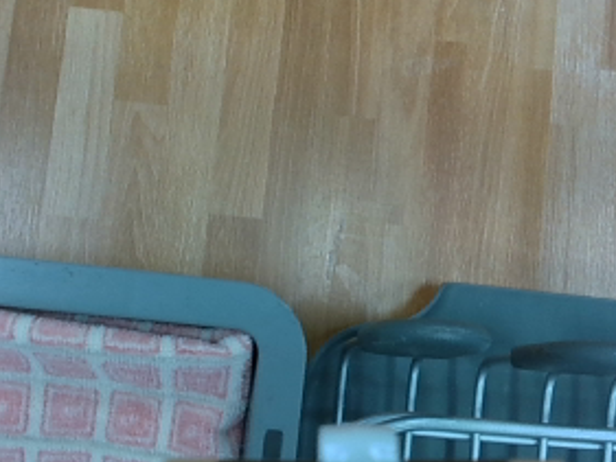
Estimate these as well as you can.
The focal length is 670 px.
**Question:** If I'm looking through this camera, how far away is pixel <428, 347>? Round it.
**Answer:** 21 cm

**Question:** If you measured straight from pixel <119, 143> to the bin at <108, 379> with a ruler, what would you get? Round it.
**Answer:** 15 cm

**Question:** Depth estimate for the bin at <108, 379>, please. Round it.
**Answer:** 23 cm

**Question:** What is the depth value of pixel <244, 412>? Round it.
**Answer:** 23 cm

**Question:** Which one's nearer, pixel <283, 344> or pixel <119, 143>?
**Answer:** Pixel <283, 344>

**Question:** How far into the scene is pixel <557, 259>, counting from the camera? Round it.
**Answer:** 36 cm

**Question:** Give an estimate of the distance between pixel <428, 347> and pixel <283, 344>. Round it.
**Answer:** 5 cm

**Question:** Distance of pixel <373, 360> from the lens? Round it.
**Answer:** 32 cm

